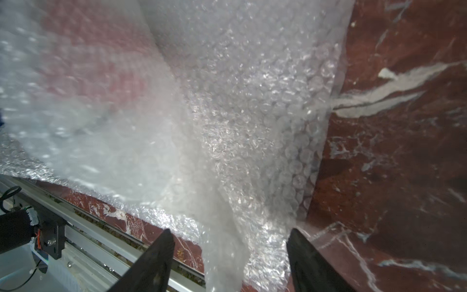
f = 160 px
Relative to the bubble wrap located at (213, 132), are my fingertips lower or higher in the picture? In the picture, the fingertips appear lower than the bubble wrap located at (213, 132).
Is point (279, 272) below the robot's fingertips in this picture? Yes.
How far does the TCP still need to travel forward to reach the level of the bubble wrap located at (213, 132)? It's 3.1 inches.
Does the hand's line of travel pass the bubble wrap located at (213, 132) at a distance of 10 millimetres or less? no
